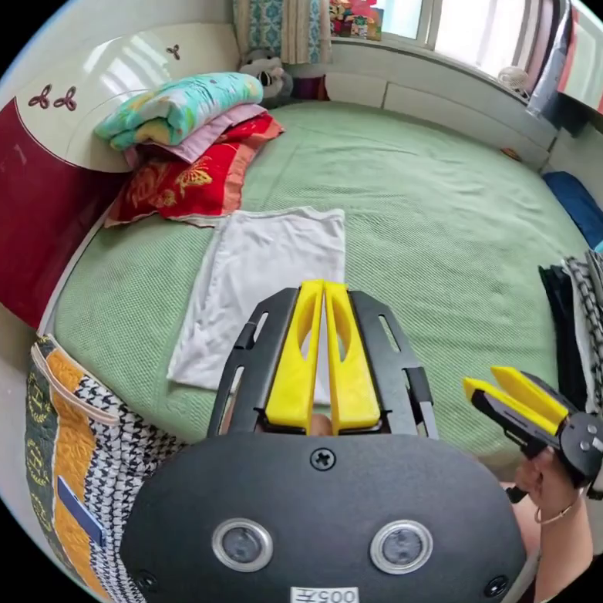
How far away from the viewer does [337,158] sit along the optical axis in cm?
62.6

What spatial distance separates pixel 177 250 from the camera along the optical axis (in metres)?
0.456

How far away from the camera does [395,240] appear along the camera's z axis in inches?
17.02

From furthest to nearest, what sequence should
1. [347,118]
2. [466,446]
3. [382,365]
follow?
[347,118], [466,446], [382,365]

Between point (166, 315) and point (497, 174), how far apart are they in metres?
1.384

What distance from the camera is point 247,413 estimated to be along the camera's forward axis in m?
0.065

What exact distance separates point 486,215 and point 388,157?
39.8 centimetres

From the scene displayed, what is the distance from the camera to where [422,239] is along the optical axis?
43.4 centimetres

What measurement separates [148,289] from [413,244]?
0.591 meters

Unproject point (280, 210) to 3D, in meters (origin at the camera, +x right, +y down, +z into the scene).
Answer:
(-0.055, -0.221, 0.502)

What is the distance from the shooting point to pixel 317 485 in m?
0.042

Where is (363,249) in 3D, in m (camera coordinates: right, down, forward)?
(0.126, -0.107, 0.423)

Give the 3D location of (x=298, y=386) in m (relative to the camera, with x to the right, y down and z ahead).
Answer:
(-0.001, 0.030, 0.073)

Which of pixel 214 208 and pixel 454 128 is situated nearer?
pixel 214 208

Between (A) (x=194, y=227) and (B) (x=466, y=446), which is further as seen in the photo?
(A) (x=194, y=227)

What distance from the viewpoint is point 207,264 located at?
17.22 inches

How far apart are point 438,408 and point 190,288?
0.508 meters

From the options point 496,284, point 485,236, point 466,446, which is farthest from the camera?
point 485,236

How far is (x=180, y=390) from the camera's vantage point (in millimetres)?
326

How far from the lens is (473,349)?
12.64 inches

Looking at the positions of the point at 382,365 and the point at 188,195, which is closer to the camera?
the point at 382,365

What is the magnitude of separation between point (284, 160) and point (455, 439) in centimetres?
85.6

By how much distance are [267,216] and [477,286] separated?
0.513m
